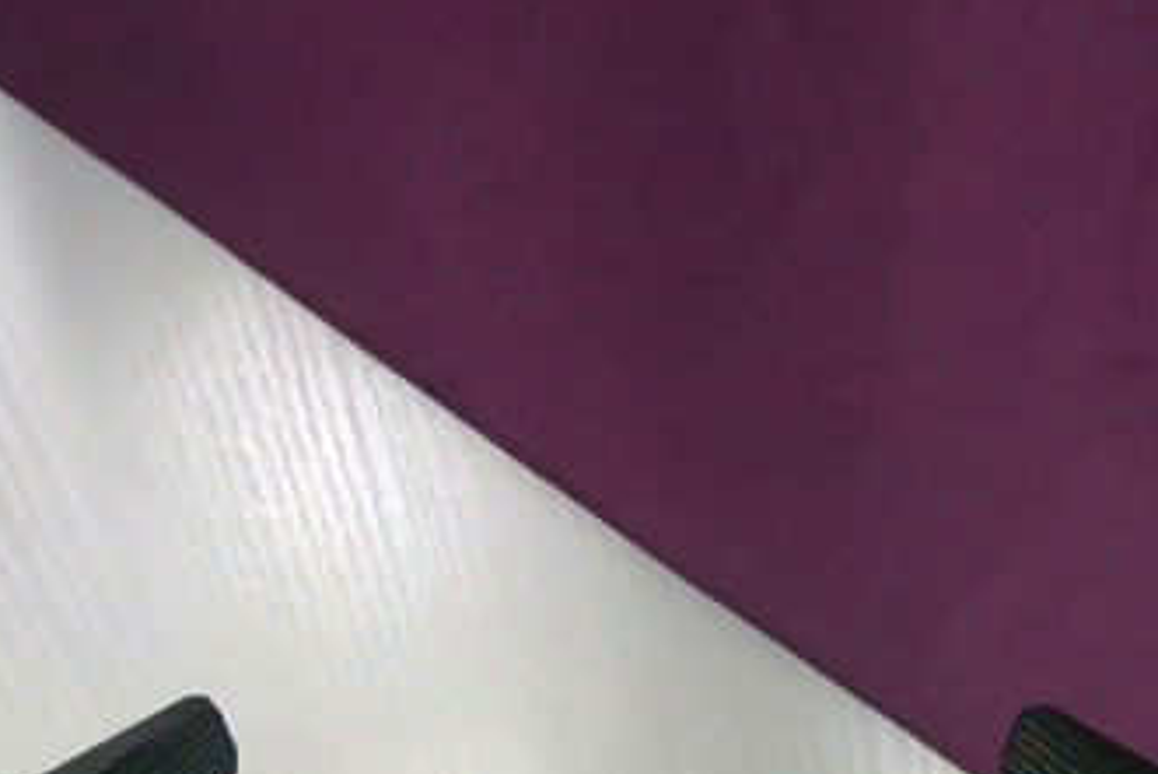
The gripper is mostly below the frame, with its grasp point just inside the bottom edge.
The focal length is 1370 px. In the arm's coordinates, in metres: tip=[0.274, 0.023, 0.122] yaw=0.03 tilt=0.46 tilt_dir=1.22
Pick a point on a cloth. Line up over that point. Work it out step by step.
Cloth: pixel (830, 117)
Going straight down, the gripper lands at: (509, 408)
Error right in the image ≈ 0.058 m
Error up in the image ≈ 0.050 m
Image right, in the arm's axes = (cos(yaw), sin(yaw)) = (cos(0.03), sin(0.03)) = (1.000, 0.030)
Image up, in the arm's axes = (-sin(yaw), cos(yaw)) = (-0.030, 1.000)
Move = error right × image right + error up × image up = 0.058 × (1.000, 0.030) + 0.050 × (-0.030, 1.000) = (0.057, 0.052) m
Goal = tip + move = (0.274, 0.023) + (0.057, 0.052) = (0.331, 0.075) m
Distance to move = √(0.057² + 0.052²) = 0.077 m
Lined up before moving (within 0.02 m)? 0.077 ≥ 0.02, so no
